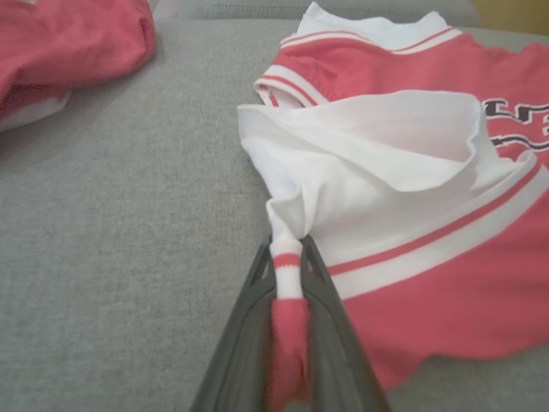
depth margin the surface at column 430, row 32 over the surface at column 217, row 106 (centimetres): 5.6
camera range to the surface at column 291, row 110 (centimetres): 14.4
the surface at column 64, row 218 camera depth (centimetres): 12.7
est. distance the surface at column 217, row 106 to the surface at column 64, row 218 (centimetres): 10.3
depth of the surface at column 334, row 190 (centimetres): 11.1
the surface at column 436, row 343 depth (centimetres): 9.4
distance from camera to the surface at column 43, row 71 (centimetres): 15.0
